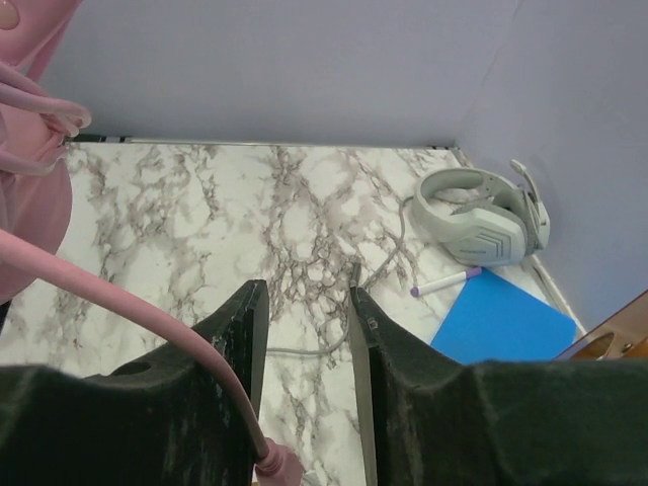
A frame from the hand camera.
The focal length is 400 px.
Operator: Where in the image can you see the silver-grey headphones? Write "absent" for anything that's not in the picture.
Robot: 481,218
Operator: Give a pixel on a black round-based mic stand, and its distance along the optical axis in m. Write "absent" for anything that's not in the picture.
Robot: absent
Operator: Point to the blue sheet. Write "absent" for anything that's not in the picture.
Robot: 506,319
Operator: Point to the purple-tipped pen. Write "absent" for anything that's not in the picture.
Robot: 446,284
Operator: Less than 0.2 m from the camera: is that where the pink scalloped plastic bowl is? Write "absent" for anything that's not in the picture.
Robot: absent
